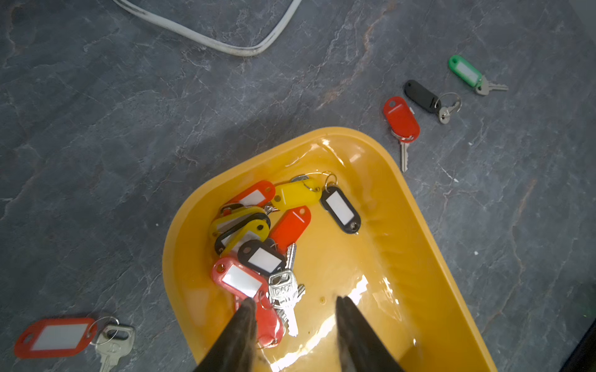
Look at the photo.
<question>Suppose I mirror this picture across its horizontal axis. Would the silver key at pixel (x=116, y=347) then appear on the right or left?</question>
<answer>left</answer>
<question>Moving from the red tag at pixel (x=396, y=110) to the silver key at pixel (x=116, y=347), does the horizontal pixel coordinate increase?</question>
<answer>no</answer>
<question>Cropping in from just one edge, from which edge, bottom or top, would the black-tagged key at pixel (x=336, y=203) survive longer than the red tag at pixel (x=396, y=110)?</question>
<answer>top</answer>
